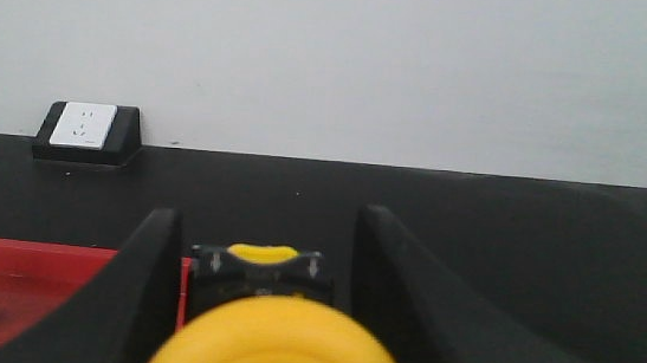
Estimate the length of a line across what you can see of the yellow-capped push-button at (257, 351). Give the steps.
Physical span ≈ 2.7 cm
Opposite edges: (157, 351), (387, 351)
Apparent span = 387 − 157 = 230 px
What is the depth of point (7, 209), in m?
0.78
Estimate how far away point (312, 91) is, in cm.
91.8
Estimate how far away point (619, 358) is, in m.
0.54
